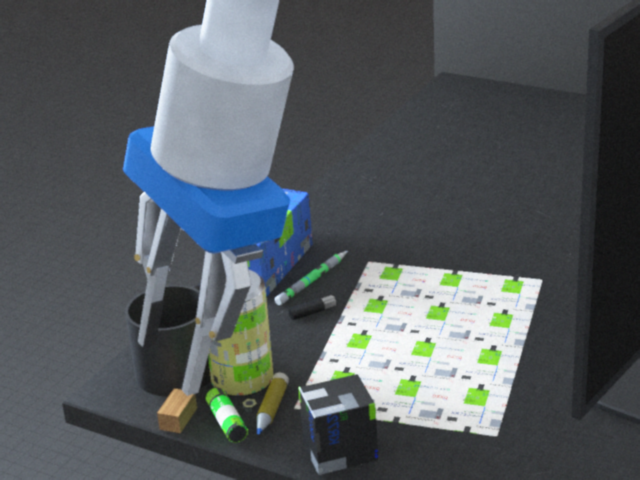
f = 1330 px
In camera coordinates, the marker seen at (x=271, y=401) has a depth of 1.35 metres.
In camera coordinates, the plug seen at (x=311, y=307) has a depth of 1.51 metres.
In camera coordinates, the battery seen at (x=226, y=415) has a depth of 1.33 metres.
